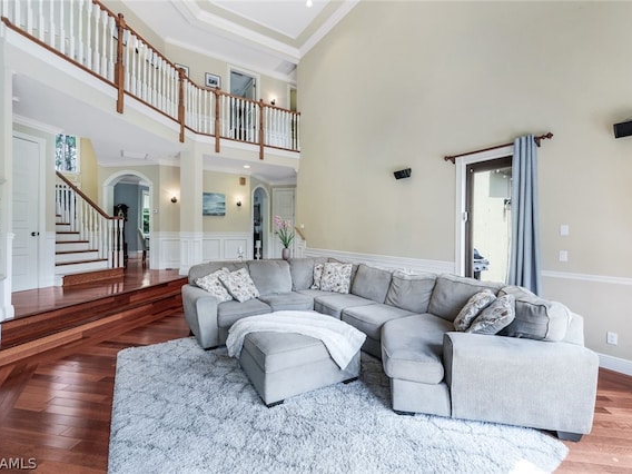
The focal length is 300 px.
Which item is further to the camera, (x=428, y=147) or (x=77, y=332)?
(x=428, y=147)

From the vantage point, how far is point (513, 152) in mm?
3285

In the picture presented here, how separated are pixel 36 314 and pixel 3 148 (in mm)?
1685

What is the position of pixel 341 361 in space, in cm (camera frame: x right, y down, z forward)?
(20, 98, 234)

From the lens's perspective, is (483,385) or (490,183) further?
(490,183)

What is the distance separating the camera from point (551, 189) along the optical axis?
307 centimetres

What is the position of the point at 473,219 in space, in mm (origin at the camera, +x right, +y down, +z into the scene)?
(2029, -223, 3853)

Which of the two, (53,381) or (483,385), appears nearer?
(483,385)

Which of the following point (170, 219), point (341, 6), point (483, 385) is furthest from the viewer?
point (170, 219)

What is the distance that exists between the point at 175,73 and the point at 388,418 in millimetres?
6202

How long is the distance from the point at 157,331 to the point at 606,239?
4.96m

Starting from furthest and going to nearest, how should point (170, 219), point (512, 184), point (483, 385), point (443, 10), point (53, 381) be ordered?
point (170, 219) > point (443, 10) > point (512, 184) > point (53, 381) > point (483, 385)

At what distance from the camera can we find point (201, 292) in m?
3.34

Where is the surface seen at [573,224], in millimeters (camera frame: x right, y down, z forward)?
(2533, -126, 2947)

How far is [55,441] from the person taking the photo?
1791mm

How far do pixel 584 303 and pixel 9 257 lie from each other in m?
5.84

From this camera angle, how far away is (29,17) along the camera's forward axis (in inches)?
120

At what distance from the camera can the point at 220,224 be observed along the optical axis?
7633 millimetres

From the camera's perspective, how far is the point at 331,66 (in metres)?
6.17

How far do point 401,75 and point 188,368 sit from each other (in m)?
4.85

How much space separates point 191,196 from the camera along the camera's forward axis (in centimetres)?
576

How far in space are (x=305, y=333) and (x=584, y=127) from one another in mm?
3247

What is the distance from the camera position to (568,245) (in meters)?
2.98
